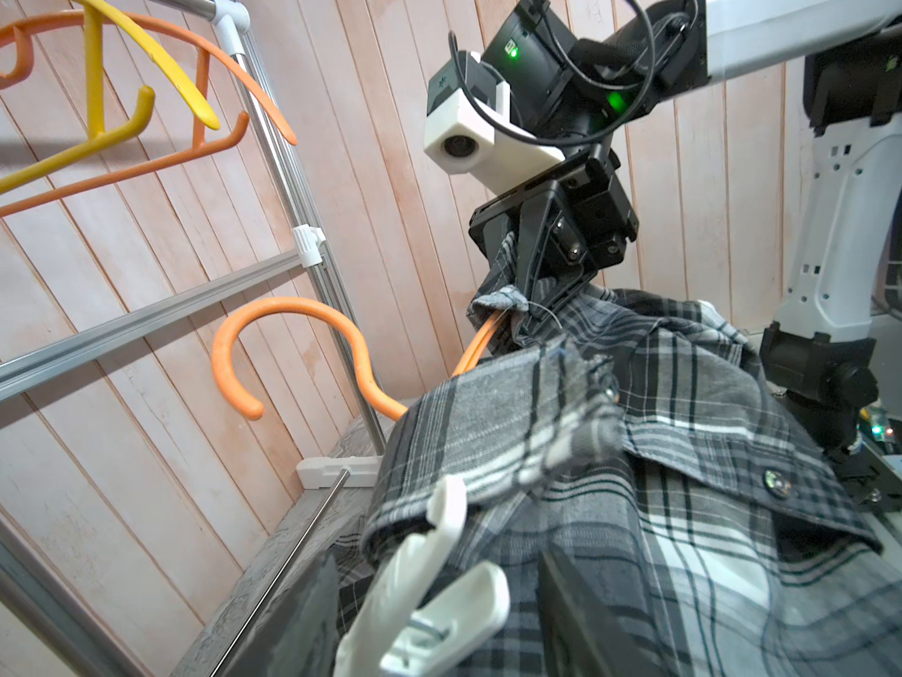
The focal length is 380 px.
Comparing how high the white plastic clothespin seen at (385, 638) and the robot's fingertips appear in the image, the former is lower.
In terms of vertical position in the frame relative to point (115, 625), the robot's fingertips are further up.
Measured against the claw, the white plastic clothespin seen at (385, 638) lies left.
